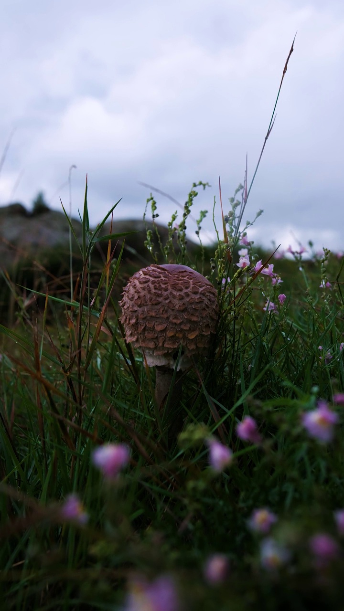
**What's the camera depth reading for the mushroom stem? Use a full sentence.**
The distance from the camera to the mushroom stem is 46.9 cm.

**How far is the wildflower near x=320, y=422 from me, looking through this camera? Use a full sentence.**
The scene depth at the wildflower near x=320, y=422 is 25.8 cm.

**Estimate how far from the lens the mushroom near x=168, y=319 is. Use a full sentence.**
The distance from the camera to the mushroom near x=168, y=319 comes out to 42.7 cm.

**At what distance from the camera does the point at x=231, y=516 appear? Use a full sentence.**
As far as I can tell, the point at x=231, y=516 is 30.8 cm from the camera.

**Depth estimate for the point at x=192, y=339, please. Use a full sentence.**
The distance between the lens and the point at x=192, y=339 is 42.9 cm.

